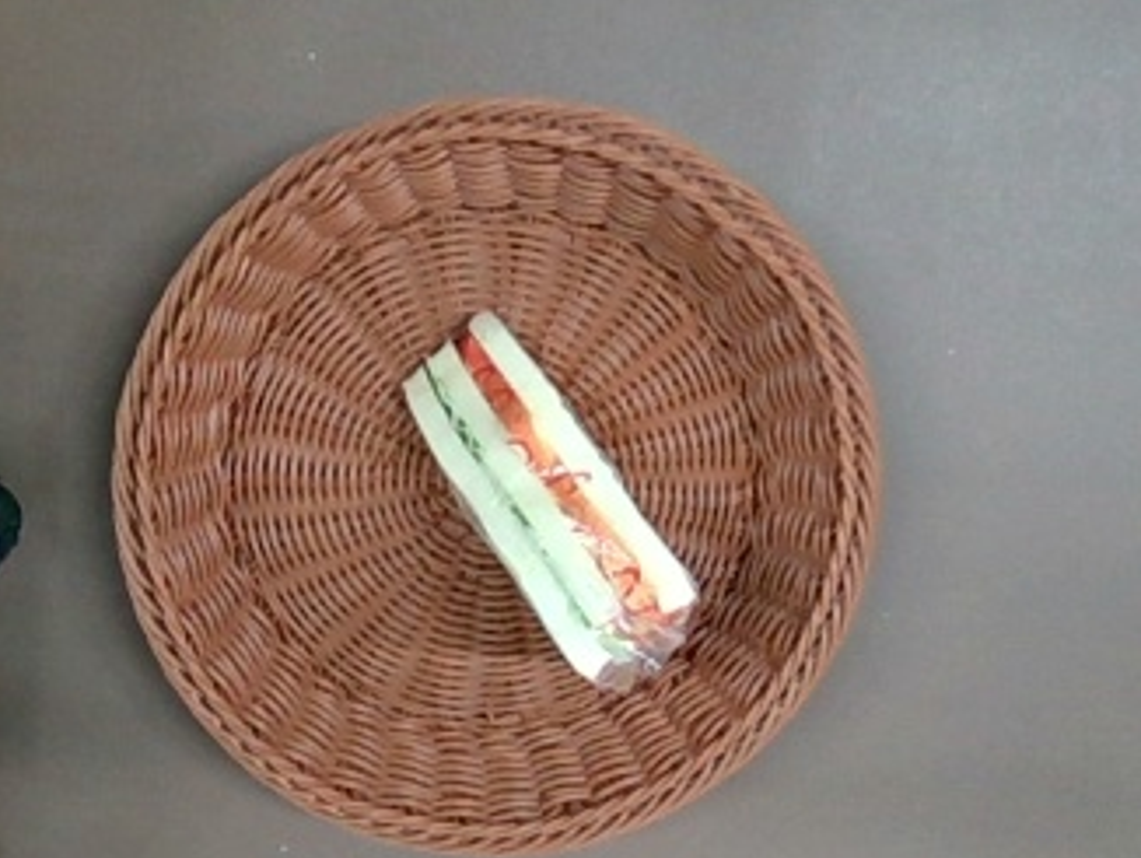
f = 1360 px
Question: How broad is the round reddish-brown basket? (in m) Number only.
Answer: 0.29

